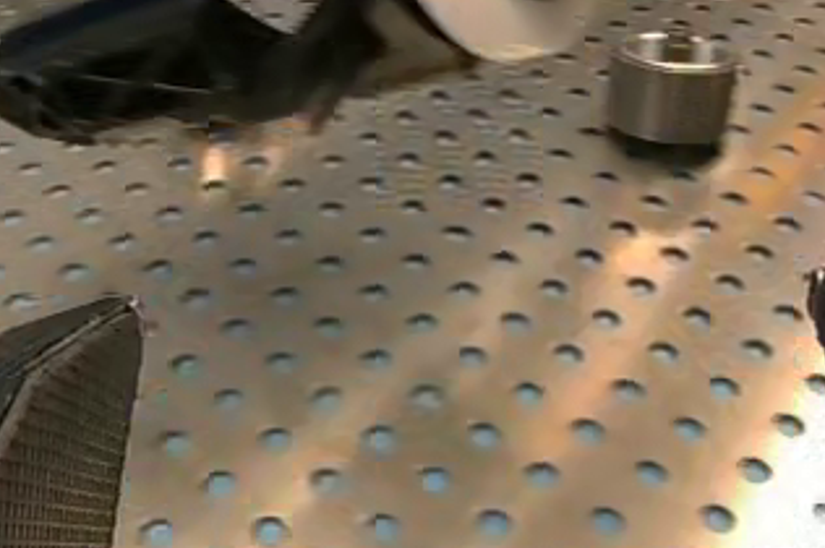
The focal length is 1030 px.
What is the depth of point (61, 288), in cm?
26.1
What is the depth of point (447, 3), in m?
0.164
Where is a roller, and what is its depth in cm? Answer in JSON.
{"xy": [669, 90], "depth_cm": 28.6}
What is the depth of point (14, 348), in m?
0.086
